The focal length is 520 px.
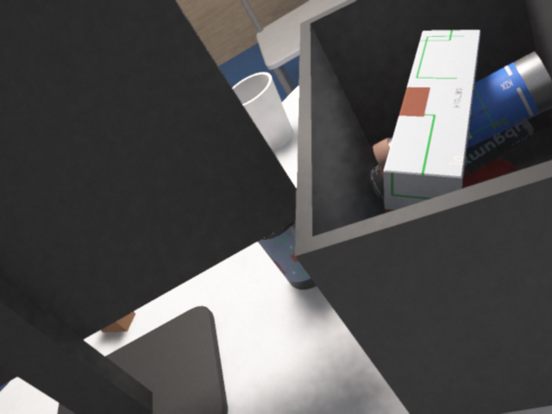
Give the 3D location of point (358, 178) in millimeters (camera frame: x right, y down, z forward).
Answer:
(72, -25, 456)

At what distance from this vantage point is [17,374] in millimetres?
463

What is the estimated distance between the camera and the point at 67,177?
393 mm

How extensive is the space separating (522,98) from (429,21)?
0.490 feet

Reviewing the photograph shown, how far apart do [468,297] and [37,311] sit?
0.356 metres

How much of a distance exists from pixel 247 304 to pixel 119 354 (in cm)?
17.4

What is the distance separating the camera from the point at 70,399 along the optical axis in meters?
0.497

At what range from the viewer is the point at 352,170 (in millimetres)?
444

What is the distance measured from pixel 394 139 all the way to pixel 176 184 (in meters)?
0.179

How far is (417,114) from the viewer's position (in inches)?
13.65

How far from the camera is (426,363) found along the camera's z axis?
1.136 feet

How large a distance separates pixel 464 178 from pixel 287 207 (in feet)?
0.530

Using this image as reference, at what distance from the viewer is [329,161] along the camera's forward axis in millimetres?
379

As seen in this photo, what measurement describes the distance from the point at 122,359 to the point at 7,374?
0.142m

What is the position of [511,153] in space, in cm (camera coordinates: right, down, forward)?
(24.9, -5.6, 55.5)

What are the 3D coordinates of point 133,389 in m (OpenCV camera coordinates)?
(-0.146, 0.186, 0.523)

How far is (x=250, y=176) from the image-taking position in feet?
1.401

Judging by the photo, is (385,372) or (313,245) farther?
(385,372)

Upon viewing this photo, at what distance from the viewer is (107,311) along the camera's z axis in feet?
1.569
